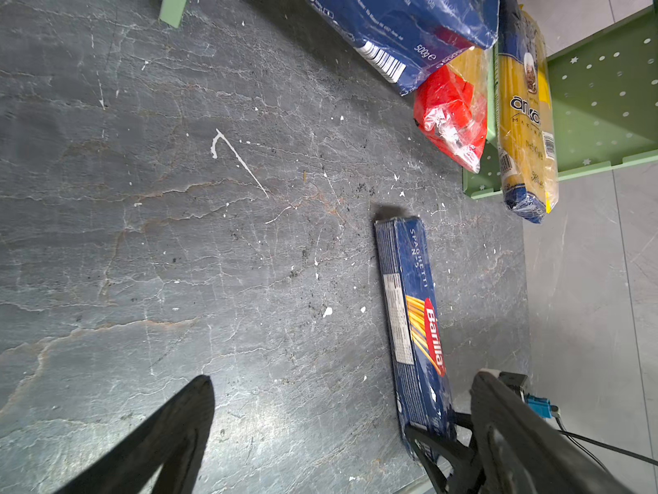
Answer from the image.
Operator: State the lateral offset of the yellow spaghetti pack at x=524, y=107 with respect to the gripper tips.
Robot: 214 mm right
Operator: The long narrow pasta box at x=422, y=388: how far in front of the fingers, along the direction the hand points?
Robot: 146 mm
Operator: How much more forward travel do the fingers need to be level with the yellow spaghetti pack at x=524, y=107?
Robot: 285 mm
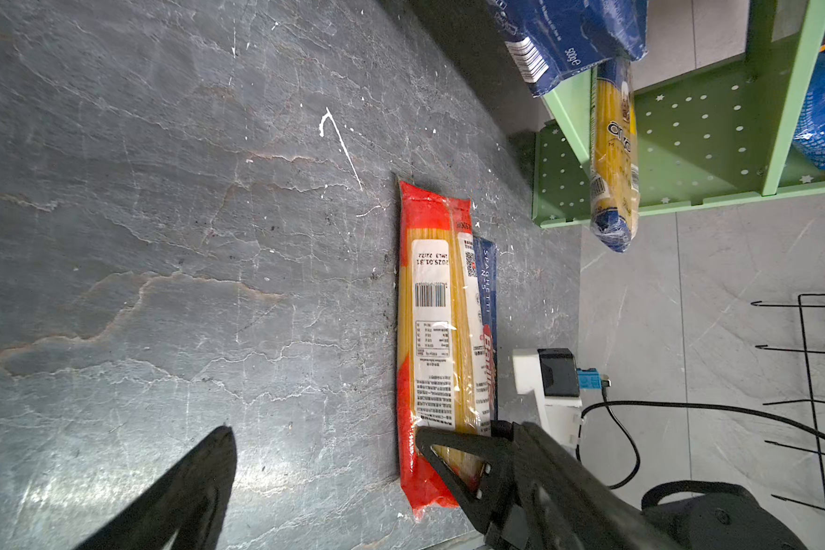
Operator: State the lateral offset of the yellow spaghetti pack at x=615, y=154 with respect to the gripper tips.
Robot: 274 mm right
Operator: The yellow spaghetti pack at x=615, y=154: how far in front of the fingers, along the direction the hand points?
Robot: 303 mm
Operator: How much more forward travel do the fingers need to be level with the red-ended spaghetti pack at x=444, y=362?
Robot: 158 mm
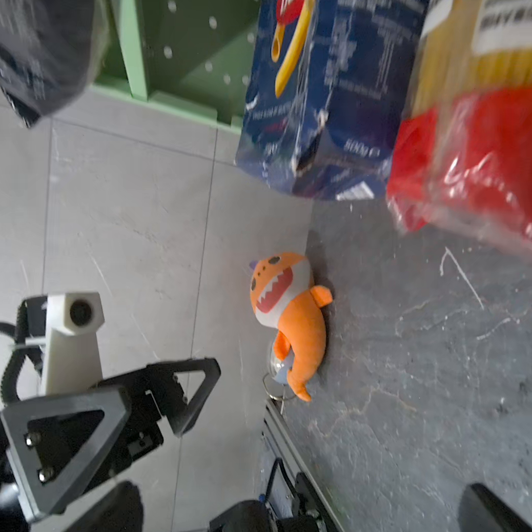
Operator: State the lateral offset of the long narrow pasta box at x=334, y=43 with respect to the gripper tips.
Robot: 16 mm right
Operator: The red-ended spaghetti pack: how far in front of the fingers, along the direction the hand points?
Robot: 56 mm
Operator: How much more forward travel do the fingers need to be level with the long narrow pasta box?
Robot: 112 mm
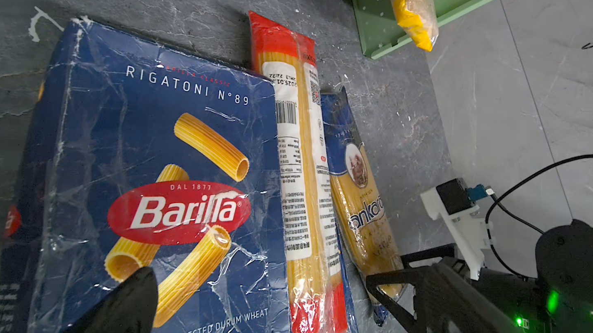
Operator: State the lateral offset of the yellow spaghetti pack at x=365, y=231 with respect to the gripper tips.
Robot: 94 mm right
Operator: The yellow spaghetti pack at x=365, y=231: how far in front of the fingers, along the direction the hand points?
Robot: 189 mm
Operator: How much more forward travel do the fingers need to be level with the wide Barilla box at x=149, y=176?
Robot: 72 mm
